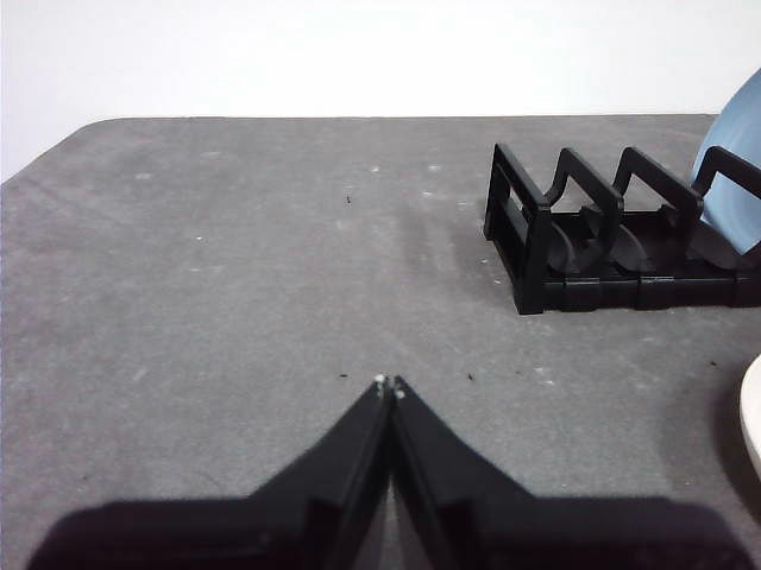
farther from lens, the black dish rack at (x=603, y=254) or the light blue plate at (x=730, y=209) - The light blue plate
